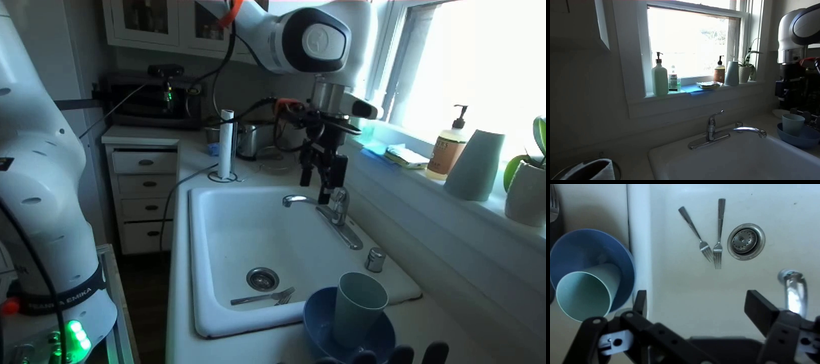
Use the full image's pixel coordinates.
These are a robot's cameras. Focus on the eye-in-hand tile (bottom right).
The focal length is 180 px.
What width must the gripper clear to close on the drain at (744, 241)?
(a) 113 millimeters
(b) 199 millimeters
a
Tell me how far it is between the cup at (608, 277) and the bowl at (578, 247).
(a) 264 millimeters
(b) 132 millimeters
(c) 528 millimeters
b
